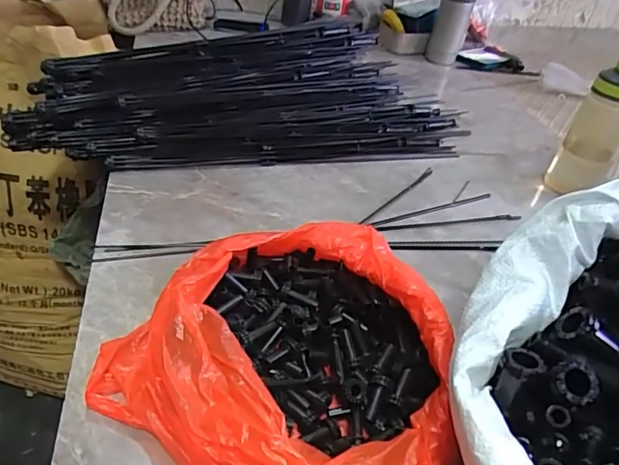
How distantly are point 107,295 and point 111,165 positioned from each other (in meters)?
0.24

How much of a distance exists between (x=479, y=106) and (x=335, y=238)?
2.195 ft

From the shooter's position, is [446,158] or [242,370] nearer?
[242,370]

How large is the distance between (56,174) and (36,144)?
0.29 metres

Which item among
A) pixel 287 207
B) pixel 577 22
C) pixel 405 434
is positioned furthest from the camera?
pixel 577 22

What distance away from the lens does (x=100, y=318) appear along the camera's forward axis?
0.45 m

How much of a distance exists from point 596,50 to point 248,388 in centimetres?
155.6

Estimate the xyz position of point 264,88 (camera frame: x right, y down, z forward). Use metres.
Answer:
(-0.077, -0.235, 0.812)

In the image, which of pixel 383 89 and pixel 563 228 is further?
pixel 383 89

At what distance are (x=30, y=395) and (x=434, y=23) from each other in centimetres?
137.4

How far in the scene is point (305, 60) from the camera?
87.0 cm

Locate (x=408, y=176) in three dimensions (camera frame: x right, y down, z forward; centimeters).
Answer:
(14.3, -8.3, 76.2)

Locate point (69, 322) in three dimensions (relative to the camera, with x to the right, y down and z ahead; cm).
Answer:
(-56.0, 20.9, 109.0)

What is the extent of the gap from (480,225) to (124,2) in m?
1.09

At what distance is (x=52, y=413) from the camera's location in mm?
1211

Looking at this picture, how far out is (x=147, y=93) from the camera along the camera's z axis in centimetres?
71.6

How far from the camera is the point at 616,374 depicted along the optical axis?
0.34 m

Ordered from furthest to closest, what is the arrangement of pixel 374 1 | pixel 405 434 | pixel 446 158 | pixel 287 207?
pixel 374 1 > pixel 446 158 > pixel 287 207 > pixel 405 434

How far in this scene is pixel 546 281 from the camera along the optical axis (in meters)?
0.38

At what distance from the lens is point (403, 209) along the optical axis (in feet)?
2.22

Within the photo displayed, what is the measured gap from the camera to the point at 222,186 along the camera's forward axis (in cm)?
67.4

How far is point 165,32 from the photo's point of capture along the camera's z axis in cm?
124.4
